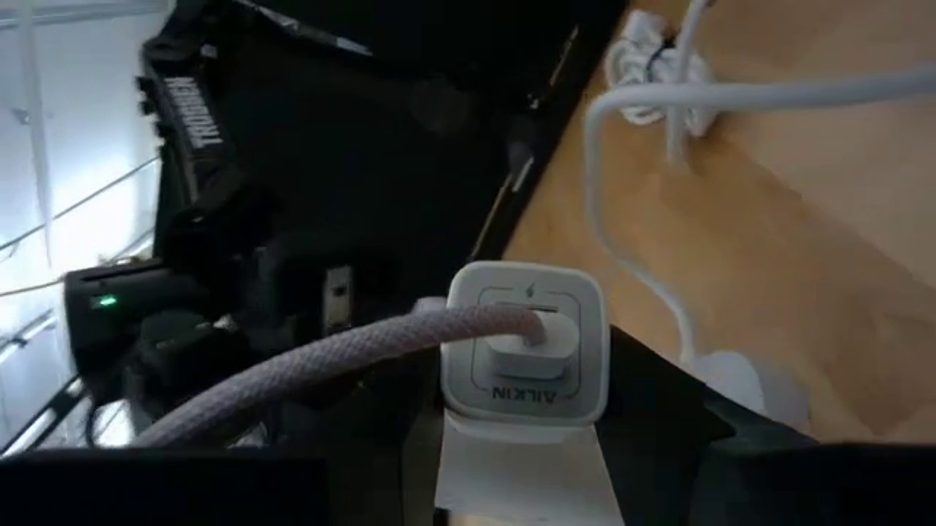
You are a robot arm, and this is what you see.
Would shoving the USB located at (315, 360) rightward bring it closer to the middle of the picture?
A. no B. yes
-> B. yes
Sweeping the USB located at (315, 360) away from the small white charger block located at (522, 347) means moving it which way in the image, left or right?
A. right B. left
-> B. left
